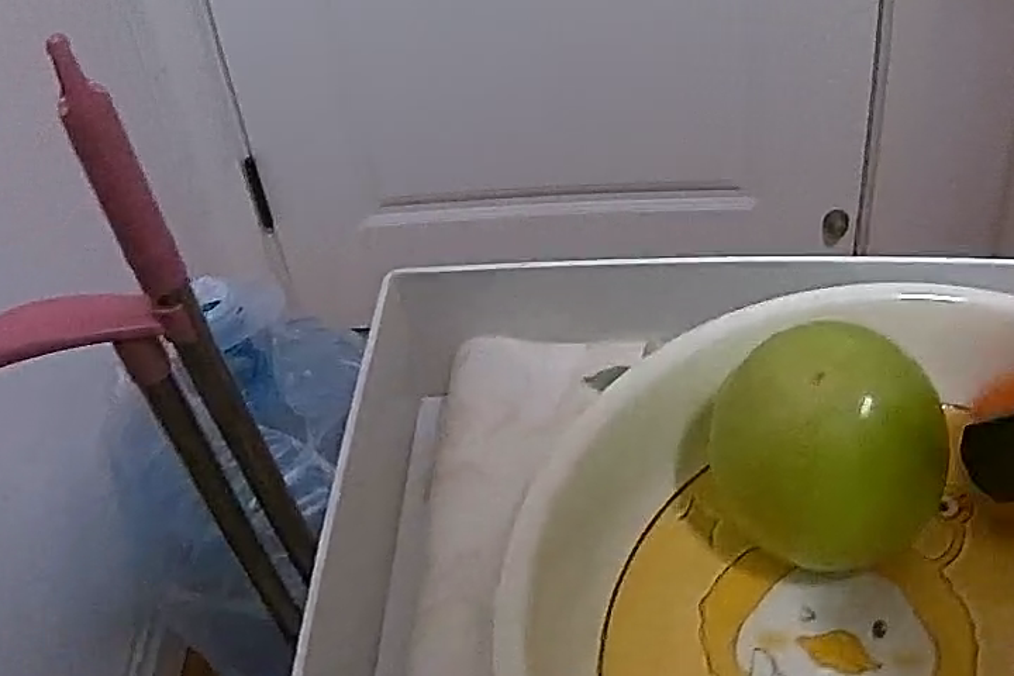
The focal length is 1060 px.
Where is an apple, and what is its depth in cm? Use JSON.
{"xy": [824, 447], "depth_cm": 21.1}
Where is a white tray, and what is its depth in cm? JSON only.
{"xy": [338, 573], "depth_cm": 21.6}
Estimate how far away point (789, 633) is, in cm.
23.1
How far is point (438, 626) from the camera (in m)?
0.24
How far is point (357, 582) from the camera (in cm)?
22.3
